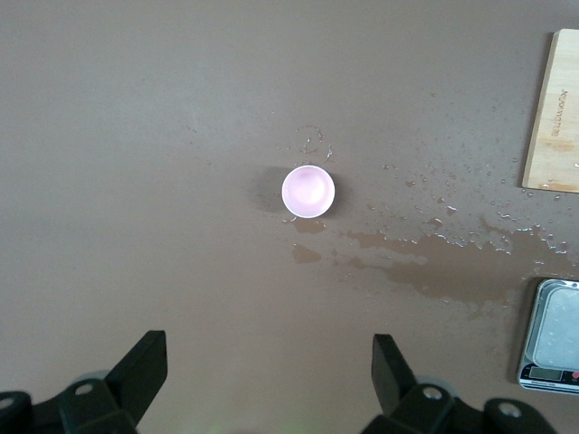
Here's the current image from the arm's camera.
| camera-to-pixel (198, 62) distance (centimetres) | 56.4 |
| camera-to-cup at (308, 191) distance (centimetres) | 55.6 |
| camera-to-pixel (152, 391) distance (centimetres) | 13.4 |
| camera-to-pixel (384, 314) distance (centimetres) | 62.3 |
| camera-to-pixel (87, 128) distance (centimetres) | 58.9 |
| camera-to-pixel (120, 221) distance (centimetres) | 61.4 |
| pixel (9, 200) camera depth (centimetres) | 61.5 |
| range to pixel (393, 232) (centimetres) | 59.8 |
